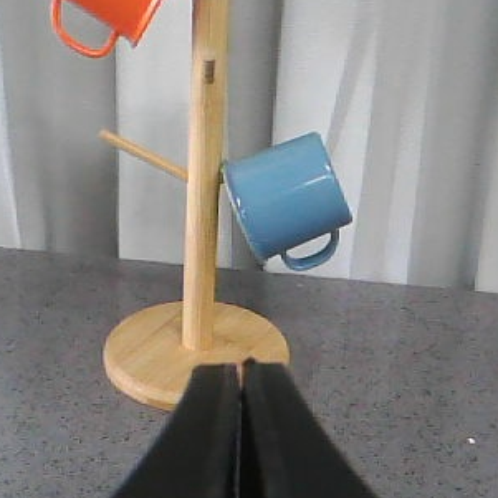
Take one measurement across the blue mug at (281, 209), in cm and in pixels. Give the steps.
True size ≈ 6.8 cm
Endpoints: (239, 226), (339, 187)
Size in the image = sqrt((339 - 239)^2 + (226 - 187)^2) = 107 px
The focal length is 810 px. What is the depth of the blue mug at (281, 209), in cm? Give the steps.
Distance = focal length * true size / size in the image = 810 * 6.8 / 107 = 51.5 cm
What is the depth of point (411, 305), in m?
0.67
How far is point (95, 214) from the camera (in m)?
0.76
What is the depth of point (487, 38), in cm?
62.6
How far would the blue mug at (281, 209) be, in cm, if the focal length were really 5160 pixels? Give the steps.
Distance = focal length * true size / size in the image = 5160 * 6.8 / 107 = 327.9 cm
